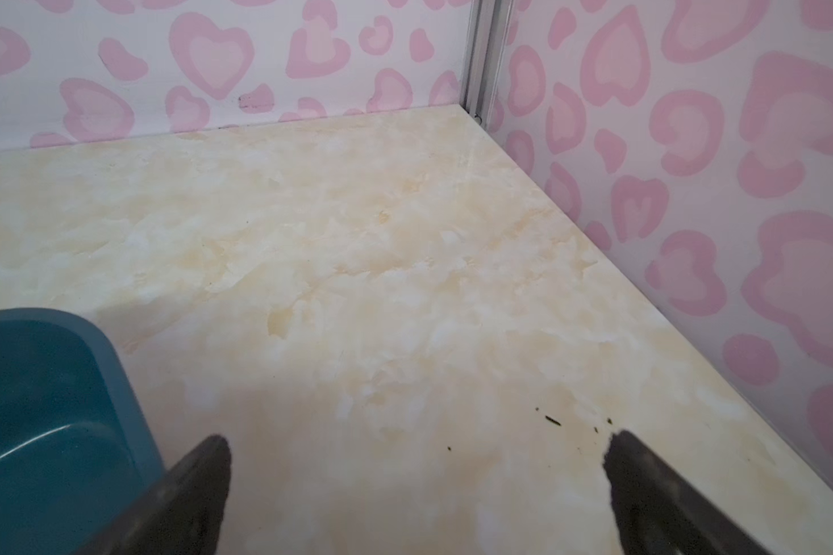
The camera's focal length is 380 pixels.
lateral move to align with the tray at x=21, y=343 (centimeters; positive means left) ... 15.8
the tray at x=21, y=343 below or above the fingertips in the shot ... above
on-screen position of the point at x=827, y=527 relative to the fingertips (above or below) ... below
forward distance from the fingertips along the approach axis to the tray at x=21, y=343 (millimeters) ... 59
